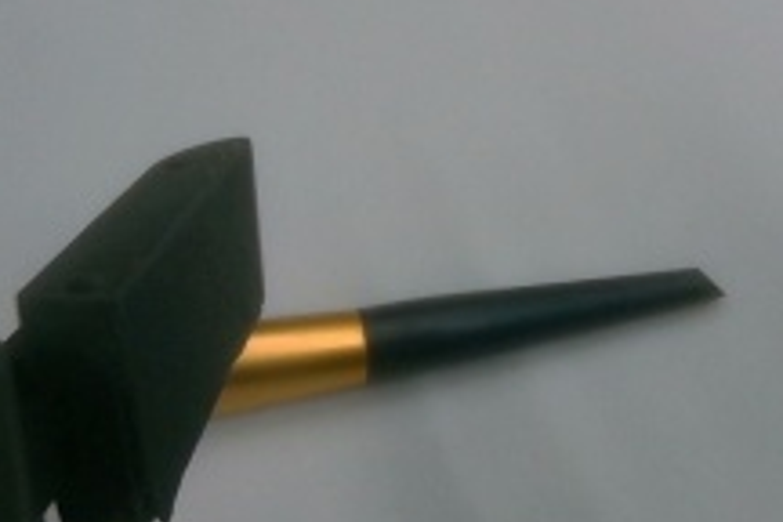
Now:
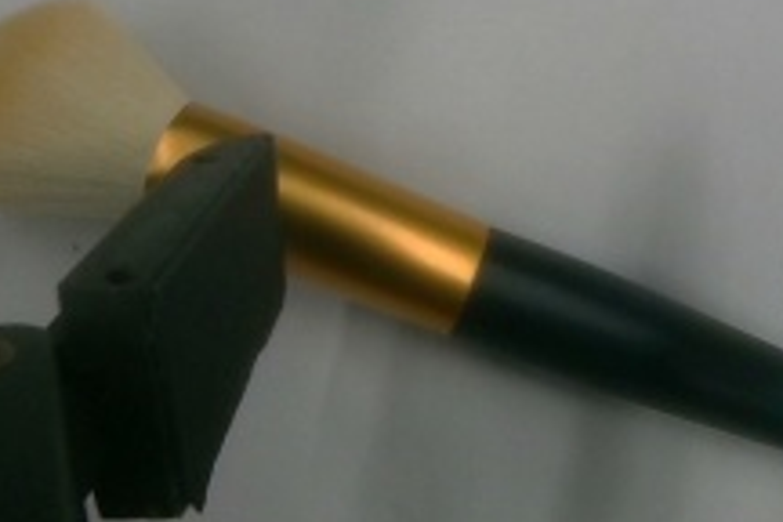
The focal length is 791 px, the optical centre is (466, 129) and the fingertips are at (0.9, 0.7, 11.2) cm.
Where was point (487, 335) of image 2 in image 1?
[409, 364]
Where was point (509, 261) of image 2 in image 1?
[404, 314]
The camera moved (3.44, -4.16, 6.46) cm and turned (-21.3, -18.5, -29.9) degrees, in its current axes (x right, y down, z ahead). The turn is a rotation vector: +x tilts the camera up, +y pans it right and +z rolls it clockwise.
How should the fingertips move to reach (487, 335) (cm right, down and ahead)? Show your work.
In image 1: (409, 364)
Lens distortion: small
With the camera's turn undone = (409, 364) rotated by (21.3, 18.5, 29.9) degrees = (624, 83)
Disparity in y = 83 - 335 = -252 px
Pixels from centre = 83 - 129 = -46 px
Depth = (focal length * move down - pixels from centre * move ahead) / disparity = (791 * (-4.16) - (-46) * 6.46) / (-252) = (-3290.56 - (-297.16)) / (-252) = -2993.4 / (-252) = 11.9 cm
Right of the camera = (x - centre x) * depth / focal length = (487 - 466) * 11.9 / 791 = 0.3 cm
Down from the camera = (y - centre y) * depth / focal length = (335 - 129) * 11.9 / 791 = 3.1 cm
From the fingertips = (right, down, depth) - fingertips = (0.3, 3.1, 11.9) - (0.9, 0.7, 11.2) = (-0.6, 2.4, 0.7) cm
Between the fingers? no
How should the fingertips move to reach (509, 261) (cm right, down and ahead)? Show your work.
In image 1: (404, 314)
Lens distortion: small
With the camera's turn undone = (404, 314) rotated by (21.3, 18.5, 29.9) degrees = (645, 39)
Disparity in y = 39 - 261 = -222 px
Pixels from centre = 39 - 129 = -90 px
Depth = (focal length * move down - pixels from centre * move ahead) / disparity = (791 * (-4.16) - (-90) * 6.46) / (-222) = (-3290.56 - (-581.4)) / (-222) = -2709.16 / (-222) = 12.2 cm
Right of the camera = (x - centre x) * depth / focal length = (509 - 466) * 12.2 / 791 = 0.7 cm
Down from the camera = (y - centre y) * depth / focal length = (261 - 129) * 12.2 / 791 = 2.0 cm
From the fingertips = (right, down, depth) - fingertips = (0.7, 2.0, 12.2) - (0.9, 0.7, 11.2) = (-0.2, 1.3, 1.0) cm
Between the fingers? maybe
